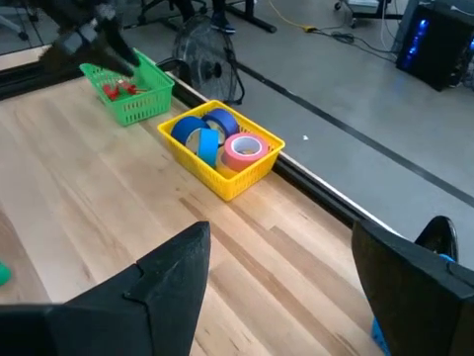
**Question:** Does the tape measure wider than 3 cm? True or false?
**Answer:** True

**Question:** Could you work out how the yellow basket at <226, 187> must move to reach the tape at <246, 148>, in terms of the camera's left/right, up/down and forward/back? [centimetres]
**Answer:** 2.3 right, 5.3 up and 5.1 forward

